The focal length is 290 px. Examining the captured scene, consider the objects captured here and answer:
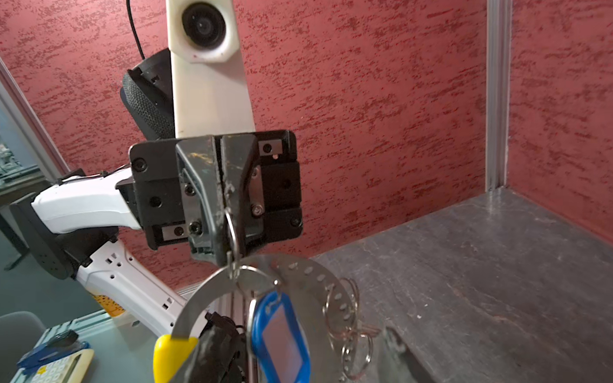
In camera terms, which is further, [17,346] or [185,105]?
[17,346]

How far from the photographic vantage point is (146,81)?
0.23 m

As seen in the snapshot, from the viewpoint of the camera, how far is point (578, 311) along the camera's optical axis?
1.647 ft

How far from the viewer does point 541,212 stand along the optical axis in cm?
70.0

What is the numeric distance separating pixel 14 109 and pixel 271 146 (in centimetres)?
65.0

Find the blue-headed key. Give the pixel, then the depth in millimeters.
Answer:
(282, 361), 99 millimeters

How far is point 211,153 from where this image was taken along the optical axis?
0.482 ft

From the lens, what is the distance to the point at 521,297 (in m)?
0.54

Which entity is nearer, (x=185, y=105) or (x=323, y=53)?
(x=185, y=105)

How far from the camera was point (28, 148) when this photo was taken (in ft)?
1.86

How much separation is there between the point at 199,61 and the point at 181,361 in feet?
0.42

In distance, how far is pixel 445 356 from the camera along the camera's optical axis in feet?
1.62

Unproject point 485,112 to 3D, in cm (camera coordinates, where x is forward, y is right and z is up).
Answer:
(77.3, 46.2, 19.5)

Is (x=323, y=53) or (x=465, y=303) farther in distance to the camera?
(x=323, y=53)

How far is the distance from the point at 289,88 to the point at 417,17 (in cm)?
31.6

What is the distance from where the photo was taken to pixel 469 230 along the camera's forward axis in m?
0.71

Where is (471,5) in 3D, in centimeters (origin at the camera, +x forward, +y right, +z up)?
(65.5, 36.7, 39.1)

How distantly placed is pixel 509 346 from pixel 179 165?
0.56 meters
